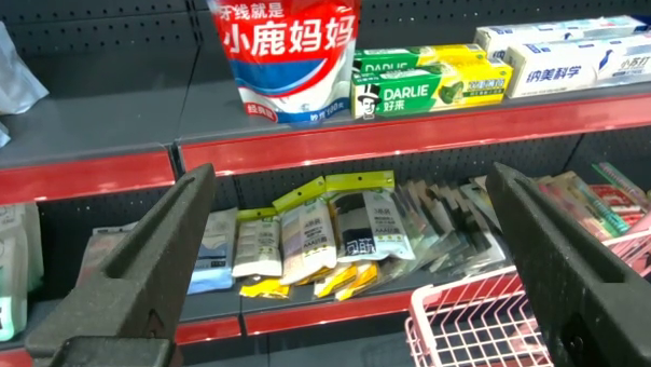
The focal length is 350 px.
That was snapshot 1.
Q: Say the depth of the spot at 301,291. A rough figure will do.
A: Looks like 28 in.
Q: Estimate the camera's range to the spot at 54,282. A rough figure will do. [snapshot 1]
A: Approximately 29 in.
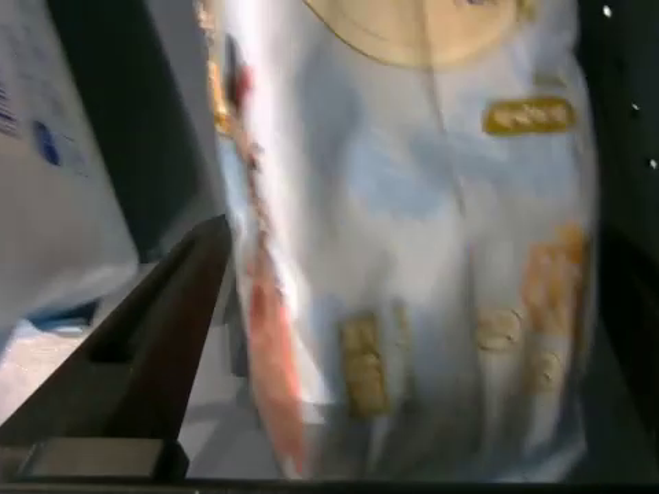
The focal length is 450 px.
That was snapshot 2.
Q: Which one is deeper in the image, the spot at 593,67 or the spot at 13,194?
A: I think the spot at 593,67.
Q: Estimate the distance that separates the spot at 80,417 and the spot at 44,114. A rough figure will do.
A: Close to 3 in.
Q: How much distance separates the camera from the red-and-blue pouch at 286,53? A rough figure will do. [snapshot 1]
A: Maybe 14 in.
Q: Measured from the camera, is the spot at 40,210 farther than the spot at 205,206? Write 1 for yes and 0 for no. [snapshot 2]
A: 0
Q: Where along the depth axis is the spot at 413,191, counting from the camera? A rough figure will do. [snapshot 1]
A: Its depth is about 34 in.
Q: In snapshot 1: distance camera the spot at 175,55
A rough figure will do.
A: The camera is 23 in from the spot at 175,55.
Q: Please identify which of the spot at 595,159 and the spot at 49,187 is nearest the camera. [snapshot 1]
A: The spot at 49,187 is in front.
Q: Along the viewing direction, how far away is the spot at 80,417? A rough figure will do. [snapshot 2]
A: About 3 in from the camera.
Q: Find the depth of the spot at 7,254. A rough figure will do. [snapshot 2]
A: 3 in.
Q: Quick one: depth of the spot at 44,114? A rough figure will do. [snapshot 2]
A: That's 4 in.
